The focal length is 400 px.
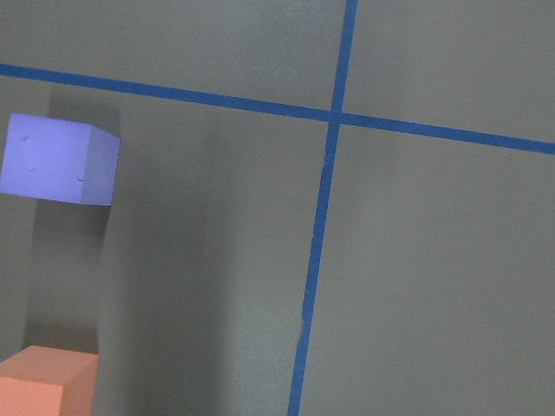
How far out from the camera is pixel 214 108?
0.36 m

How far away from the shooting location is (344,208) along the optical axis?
363 mm

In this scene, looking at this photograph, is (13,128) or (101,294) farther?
(101,294)

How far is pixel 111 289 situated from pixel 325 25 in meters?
0.31

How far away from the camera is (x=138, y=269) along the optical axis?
35.7 cm

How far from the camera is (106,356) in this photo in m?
0.36

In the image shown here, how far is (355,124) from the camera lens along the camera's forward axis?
36.4cm

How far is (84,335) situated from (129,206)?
12.2cm

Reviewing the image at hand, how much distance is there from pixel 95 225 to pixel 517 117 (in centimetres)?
39.6

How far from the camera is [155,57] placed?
0.36m

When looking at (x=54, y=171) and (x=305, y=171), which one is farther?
(x=305, y=171)

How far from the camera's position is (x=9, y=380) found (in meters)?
0.29

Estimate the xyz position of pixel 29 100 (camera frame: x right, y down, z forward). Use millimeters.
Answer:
(-221, -95, 356)

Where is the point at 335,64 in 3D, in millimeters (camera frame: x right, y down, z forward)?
(52, -129, 364)

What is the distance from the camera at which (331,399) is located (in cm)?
36.1

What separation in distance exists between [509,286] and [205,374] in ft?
0.95

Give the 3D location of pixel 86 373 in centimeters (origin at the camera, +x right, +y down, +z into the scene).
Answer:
(-16.0, 13.9, 33.3)

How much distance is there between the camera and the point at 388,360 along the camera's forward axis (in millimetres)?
363

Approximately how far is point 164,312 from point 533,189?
35.5 cm

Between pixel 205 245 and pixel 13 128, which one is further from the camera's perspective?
pixel 205 245

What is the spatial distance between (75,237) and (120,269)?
4.9 cm
